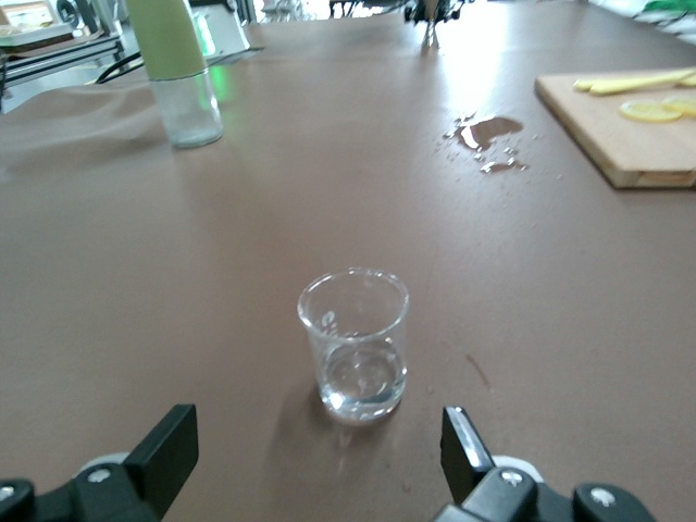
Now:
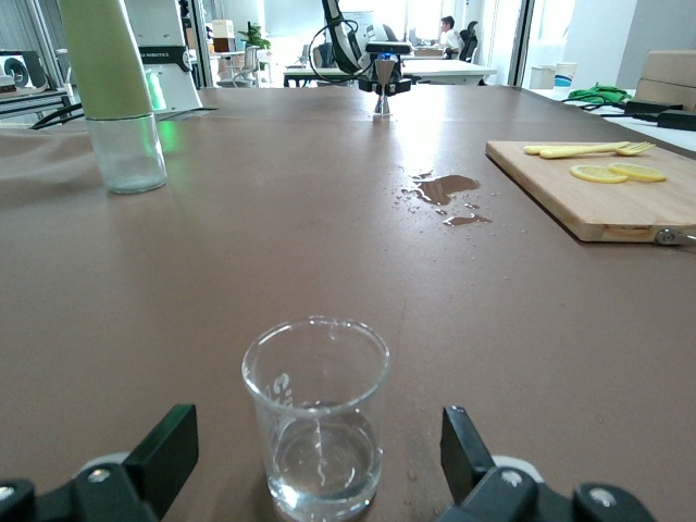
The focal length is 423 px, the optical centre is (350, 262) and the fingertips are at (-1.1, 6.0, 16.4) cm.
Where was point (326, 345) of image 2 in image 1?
[362, 290]
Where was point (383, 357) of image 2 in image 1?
[403, 300]
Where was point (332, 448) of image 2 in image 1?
[367, 367]
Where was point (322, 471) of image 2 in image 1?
[360, 384]
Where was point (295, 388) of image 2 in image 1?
[339, 322]
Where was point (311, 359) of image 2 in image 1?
[350, 300]
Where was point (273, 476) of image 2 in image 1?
[323, 386]
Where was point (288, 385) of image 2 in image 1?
[333, 320]
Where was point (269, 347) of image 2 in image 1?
[317, 292]
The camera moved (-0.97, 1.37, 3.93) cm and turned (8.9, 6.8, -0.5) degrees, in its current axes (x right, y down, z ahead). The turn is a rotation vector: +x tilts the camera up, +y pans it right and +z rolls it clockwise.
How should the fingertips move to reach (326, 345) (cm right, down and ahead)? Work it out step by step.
Match in image 1: (362, 290)
Lens distortion: small
Corrected for the turn = (362, 290) rotated by (-8.9, -6.8, 0.5) degrees = (311, 357)
Shift in x = 311 - 326 = -15 px
Pixels from centre = 311 - 350 = -39 px
Depth = (focal length * move right - pixels from centre * move ahead) / shift = (423 * (-0.97) - (-39) * 3.93) / (-15) = (-410.31 - (-153.27)) / (-15) = -257.04 / (-15) = 17.1 cm
Right of the camera = (x - centre x) * depth / focal length = (326 - 350) * 17.1 / 423 = -1.0 cm
Down from the camera = (y - centre y) * depth / focal length = (345 - 262) * 17.1 / 423 = 3.4 cm
From the fingertips = (right, down, depth) - fingertips = (-1.0, 3.4, 17.1) - (-1.1, 6.0, 16.4) = (0.1, -2.6, 0.7) cm
Between the fingers? no
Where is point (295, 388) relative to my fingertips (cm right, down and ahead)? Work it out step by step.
Match in image 1: (339, 322)
Lens distortion: small, but the shift is too small to rely on once the turn is undone
Depth: about 17.2 cm
Right of the camera = (x - centre x) * depth / focal length = (295 - 350) * 17.2 / 423 = -2.2 cm
Down from the camera = (y - centre y) * depth / focal length = (388 - 262) * 17.2 / 423 = 5.1 cm
From the fingertips = (right, down, depth) - fingertips = (-2.2, 5.1, 17.2) - (-1.1, 6.0, 16.4) = (-1.1, -0.9, 0.8) cm
Between the fingers? maybe
